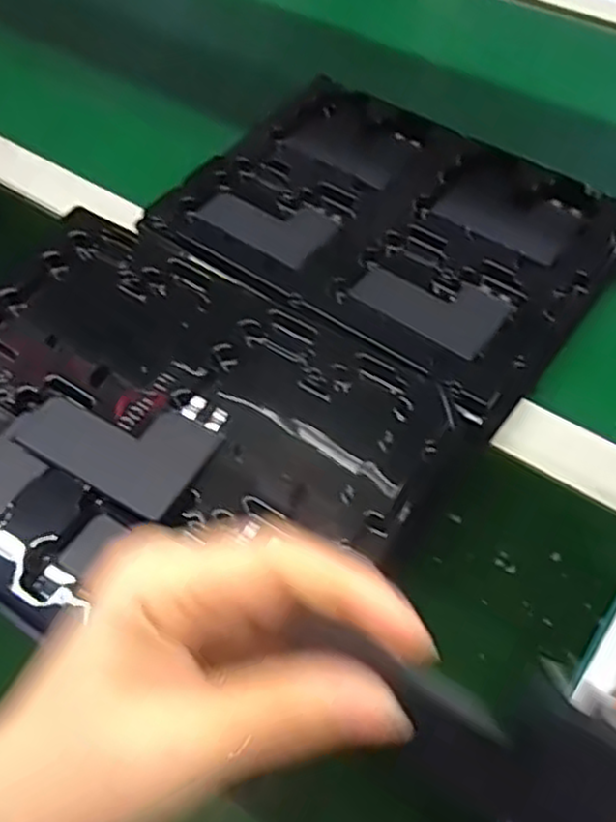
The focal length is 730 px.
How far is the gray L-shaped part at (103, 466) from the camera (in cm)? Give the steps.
Endpoints: (41, 405), (185, 487)
Physical size: about 8.6 cm
Size in the image = sqrt((185 - 41)^2 + (487 - 405)^2) = 166 px
Distance = focal length * physical size / size in the image = 730 * 8.6 / 166 = 37.8 cm
